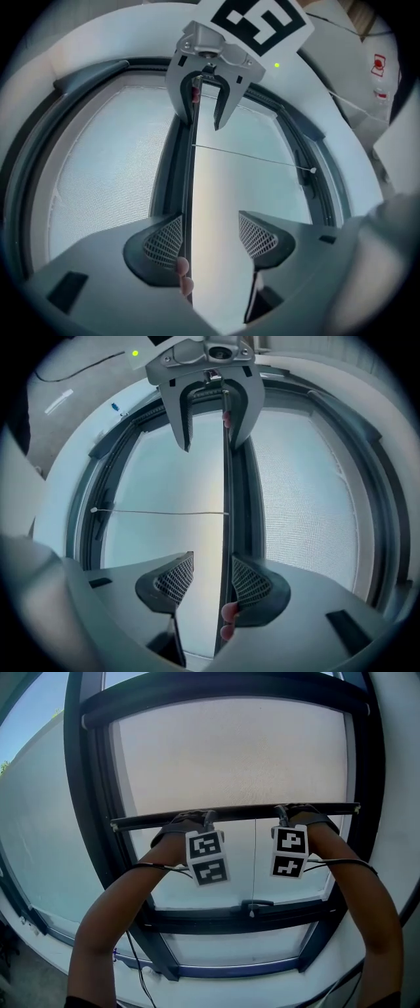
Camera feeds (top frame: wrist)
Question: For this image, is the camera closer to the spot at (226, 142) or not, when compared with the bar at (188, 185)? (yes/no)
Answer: No.

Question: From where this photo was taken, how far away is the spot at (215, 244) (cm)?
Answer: Approx. 14.8 cm.

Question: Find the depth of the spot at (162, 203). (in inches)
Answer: Approx. 3.8 in.

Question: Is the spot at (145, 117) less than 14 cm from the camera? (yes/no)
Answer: No.

